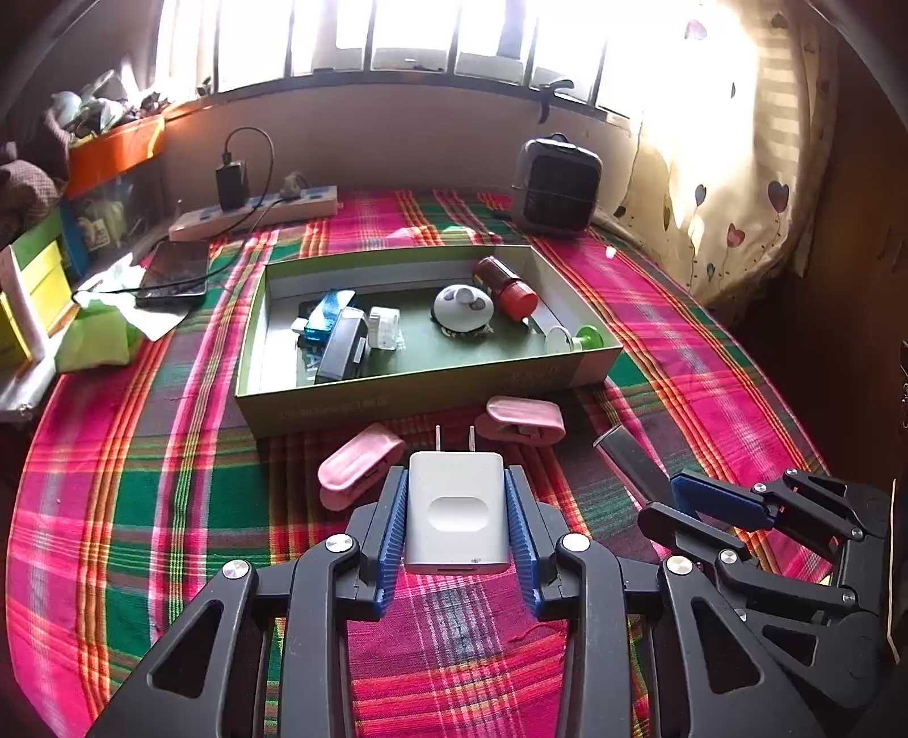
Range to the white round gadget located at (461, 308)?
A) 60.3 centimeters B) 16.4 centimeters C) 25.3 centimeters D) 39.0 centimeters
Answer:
C) 25.3 centimeters
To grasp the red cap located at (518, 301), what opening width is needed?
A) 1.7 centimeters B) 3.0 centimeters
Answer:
B) 3.0 centimeters
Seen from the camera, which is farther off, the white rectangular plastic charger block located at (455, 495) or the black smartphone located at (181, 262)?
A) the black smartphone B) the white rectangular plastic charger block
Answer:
A) the black smartphone
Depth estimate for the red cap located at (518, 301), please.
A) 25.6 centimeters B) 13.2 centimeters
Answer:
A) 25.6 centimeters
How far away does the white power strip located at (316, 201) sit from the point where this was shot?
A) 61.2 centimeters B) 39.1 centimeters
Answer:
B) 39.1 centimeters
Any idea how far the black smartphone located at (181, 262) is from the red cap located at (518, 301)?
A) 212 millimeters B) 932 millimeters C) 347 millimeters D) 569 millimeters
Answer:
C) 347 millimeters
